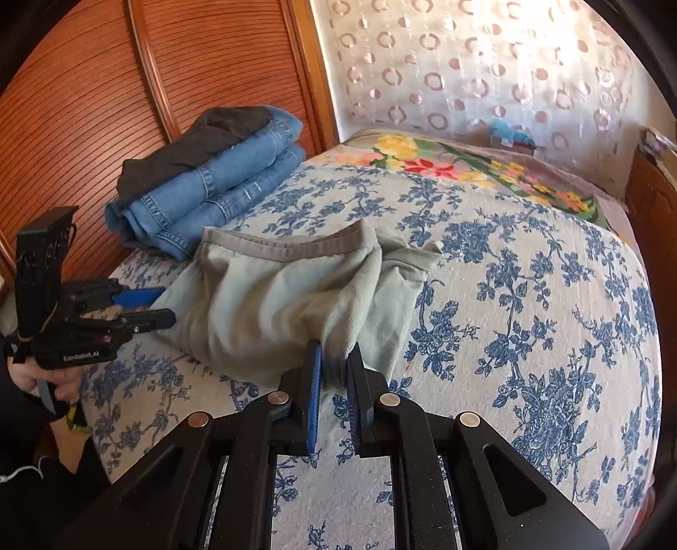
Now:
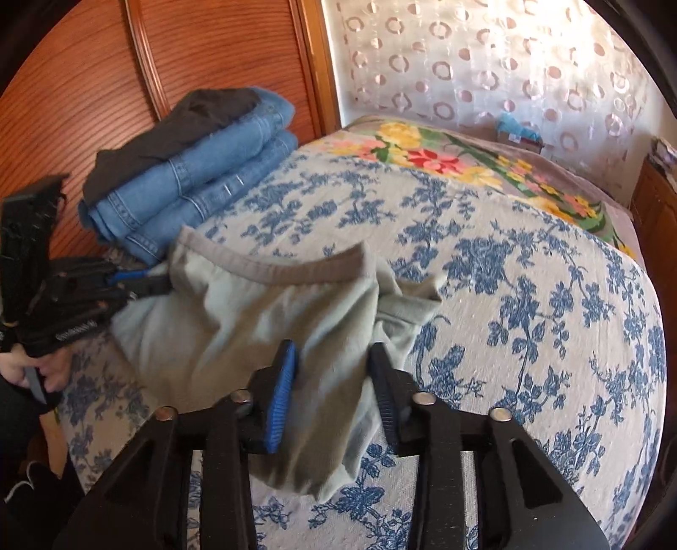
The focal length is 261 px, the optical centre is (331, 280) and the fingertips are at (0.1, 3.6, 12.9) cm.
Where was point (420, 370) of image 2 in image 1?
[422, 320]
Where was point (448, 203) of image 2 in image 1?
[438, 197]
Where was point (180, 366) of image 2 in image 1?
[210, 335]
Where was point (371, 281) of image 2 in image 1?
[372, 247]
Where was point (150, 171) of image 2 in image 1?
[180, 177]
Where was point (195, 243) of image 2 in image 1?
[215, 237]
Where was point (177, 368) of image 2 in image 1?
[208, 338]
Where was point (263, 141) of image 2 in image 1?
[277, 153]
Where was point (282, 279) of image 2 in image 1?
[295, 256]
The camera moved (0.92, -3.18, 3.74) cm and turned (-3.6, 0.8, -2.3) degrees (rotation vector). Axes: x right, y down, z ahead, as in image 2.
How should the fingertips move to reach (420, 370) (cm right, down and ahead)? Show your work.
Match in image 1: (422, 320)
Lens distortion: too large to triangulate
Depth ~ 13.5 cm
Right of the camera ~ 5.0 cm
Down from the camera ~ 5.1 cm
From the fingertips = (right, down, depth) - fingertips = (5.0, 5.1, 13.5) - (0.1, 3.6, 12.9) = (4.9, 1.5, 0.6) cm
Between the fingers? maybe
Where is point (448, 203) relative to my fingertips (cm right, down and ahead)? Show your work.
Match in image 1: (438, 197)
Lens distortion: too large to triangulate
Depth ~ 22.6 cm
Right of the camera ~ 11.3 cm
Down from the camera ~ -7.4 cm
From the fingertips = (right, down, depth) - fingertips = (11.3, -7.4, 22.6) - (0.1, 3.6, 12.9) = (11.2, -11.0, 9.7) cm
Between the fingers? no
